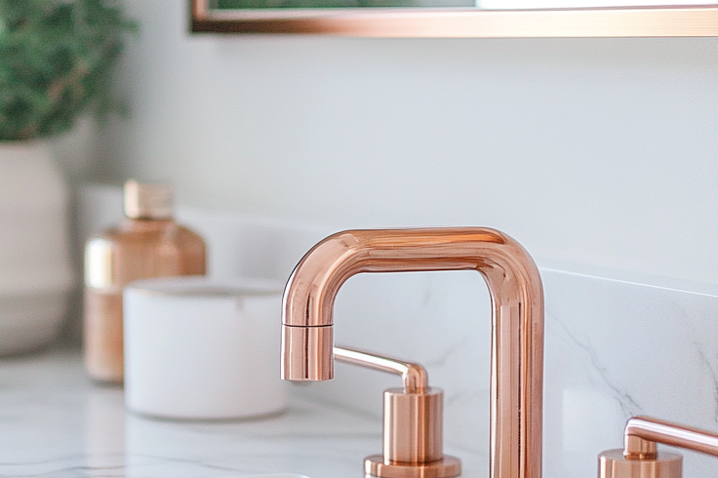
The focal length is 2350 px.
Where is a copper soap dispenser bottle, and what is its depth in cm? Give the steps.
Pixel: (129, 264)
Edges: (87, 369), (171, 185)
Size in the image = √((171 - 87)² + (369 - 185)²) = 202 px
True size ≈ 18.8 cm
Distance = focal length × true size / size in the image = 2350 × 18.8 / 202 = 218.7 cm
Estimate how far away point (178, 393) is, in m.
2.028
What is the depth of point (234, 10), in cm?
225.9
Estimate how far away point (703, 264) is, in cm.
177.2
